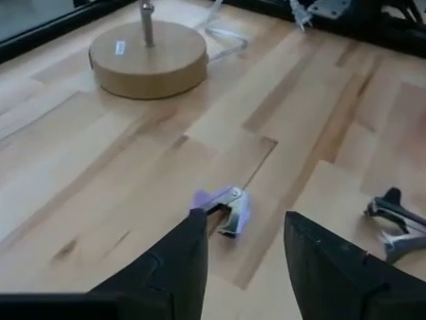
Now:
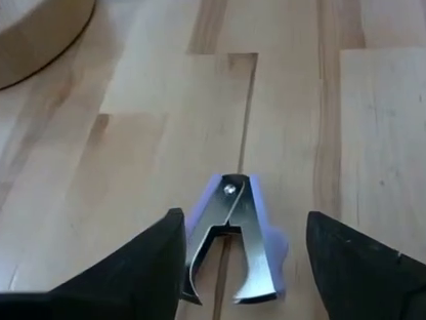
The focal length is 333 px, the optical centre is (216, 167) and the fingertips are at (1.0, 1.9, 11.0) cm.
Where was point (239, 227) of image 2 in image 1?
[231, 208]
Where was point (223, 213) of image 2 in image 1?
[227, 200]
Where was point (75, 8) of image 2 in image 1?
[194, 77]
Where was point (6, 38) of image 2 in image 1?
[153, 77]
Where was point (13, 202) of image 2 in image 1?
[122, 157]
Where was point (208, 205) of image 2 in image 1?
[222, 194]
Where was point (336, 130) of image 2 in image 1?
[297, 194]
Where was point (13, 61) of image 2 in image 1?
[149, 89]
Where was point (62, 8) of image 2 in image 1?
[188, 75]
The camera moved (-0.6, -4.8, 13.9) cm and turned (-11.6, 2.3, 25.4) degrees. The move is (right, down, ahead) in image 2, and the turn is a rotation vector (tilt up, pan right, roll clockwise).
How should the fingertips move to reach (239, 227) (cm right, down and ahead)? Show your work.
Same point in image 1: (231, 208)
Lens distortion: small
Corrected for the turn = (231, 208) rotated by (11.6, -2.3, -25.4) degrees = (219, 135)
Disparity in y = 135 - 227 = -92 px
Pixels from centre = 135 - 167 = -32 px
Depth = (focal length × move down - pixels from centre × move ahead) / disparity = (333 × (-4.8) - (-32) × 13.9) / (-92) = (-1598.4 - (-444.8)) / (-92) = -1153.6 / (-92) = 12.5 cm
Right of the camera = (x - centre x) × depth / focal length = (239 - 216) × 12.5 / 333 = 0.9 cm
Down from the camera = (y - centre y) × depth / focal length = (227 - 167) × 12.5 / 333 = 2.3 cm
Offset = (right, down, depth) - fingertips = (0.9, 2.3, 12.5) - (1.0, 1.9, 11.0) = (-0.1, 0.4, 1.5) cm
Between the fingers? maybe
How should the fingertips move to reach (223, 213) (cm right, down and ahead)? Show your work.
Same point in image 1: (227, 200)
Lens distortion: small
Corrected for the turn = (227, 200) rotated by (11.6, -2.3, -25.4) degrees = (212, 130)
Disparity in y = 130 - 213 = -83 px
Pixels from centre = 130 - 167 = -37 px
Depth = (focal length × move down - pixels from centre × move ahead) / disparity = (333 × (-4.8) - (-37) × 13.9) / (-83) = (-1598.4 - (-514.3)) / (-83) = -1084.1 / (-83) = 13.1 cm
Right of the camera = (x - centre x) × depth / focal length = (223 - 216) × 13.1 / 333 = 0.3 cm
Down from the camera = (y - centre y) × depth / focal length = (213 - 167) × 13.1 / 333 = 1.8 cm
Offset = (right, down, depth) - fingertips = (0.3, 1.8, 13.1) - (1.0, 1.9, 11.0) = (-0.7, -0.1, 2.1) cm
Between the fingers? no
